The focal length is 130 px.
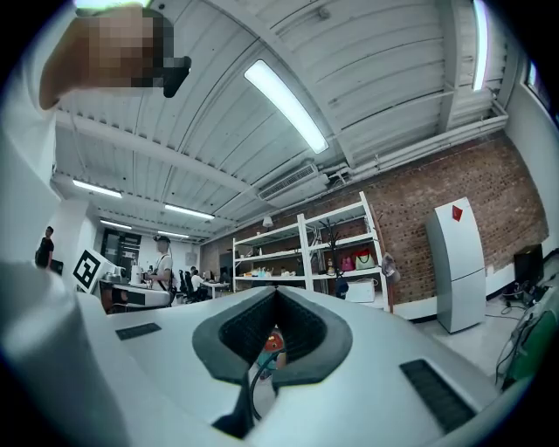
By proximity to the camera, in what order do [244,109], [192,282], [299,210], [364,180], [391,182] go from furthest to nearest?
[192,282], [299,210], [364,180], [391,182], [244,109]

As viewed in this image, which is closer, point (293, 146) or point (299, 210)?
point (293, 146)

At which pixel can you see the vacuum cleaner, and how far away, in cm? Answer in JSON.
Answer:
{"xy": [272, 343], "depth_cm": 108.8}

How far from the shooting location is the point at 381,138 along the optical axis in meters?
1.676

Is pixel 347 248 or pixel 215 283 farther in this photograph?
pixel 215 283

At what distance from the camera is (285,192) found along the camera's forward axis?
2668mm

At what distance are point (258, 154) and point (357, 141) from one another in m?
1.682

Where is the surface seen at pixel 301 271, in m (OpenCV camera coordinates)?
(0.417, 0.825, 2.008)

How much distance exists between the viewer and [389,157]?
1589mm

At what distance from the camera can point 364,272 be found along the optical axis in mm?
1381

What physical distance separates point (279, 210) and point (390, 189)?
2422 mm

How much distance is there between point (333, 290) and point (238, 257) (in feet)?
7.956

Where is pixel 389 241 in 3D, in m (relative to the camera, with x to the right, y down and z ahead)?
(1.859, 0.344, 1.745)

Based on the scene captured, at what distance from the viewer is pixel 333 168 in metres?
2.193

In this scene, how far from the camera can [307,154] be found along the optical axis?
2.113 metres

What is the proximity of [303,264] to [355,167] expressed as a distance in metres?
1.978

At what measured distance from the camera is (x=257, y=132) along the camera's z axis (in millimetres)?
1666

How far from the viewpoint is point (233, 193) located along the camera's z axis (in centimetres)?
310.0
